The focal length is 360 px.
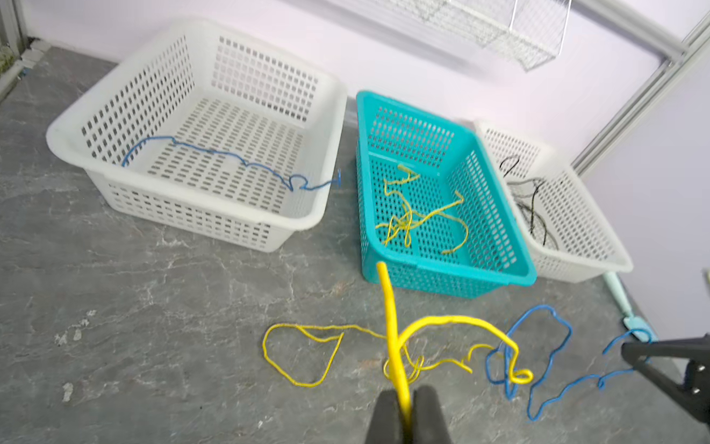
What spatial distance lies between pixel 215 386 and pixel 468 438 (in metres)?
0.289

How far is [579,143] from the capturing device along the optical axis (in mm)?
911

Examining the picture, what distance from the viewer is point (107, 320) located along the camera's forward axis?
0.388m

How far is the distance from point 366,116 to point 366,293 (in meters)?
0.313

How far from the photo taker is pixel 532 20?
2.173 feet

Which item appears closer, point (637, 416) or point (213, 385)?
point (213, 385)

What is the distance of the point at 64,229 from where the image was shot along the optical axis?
429 mm

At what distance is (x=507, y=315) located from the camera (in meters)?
0.573

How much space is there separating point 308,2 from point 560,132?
0.678m

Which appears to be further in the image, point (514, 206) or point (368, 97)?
point (368, 97)

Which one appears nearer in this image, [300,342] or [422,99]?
[300,342]

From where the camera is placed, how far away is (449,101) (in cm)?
77.9

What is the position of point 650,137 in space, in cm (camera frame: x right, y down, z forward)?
(71.6, -19.2, 79.1)

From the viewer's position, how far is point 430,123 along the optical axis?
0.685 metres

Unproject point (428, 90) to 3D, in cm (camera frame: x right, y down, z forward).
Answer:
(16.0, -26.4, 75.3)

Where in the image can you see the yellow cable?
(391, 323)

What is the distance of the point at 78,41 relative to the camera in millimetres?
624

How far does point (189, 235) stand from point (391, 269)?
0.252 meters
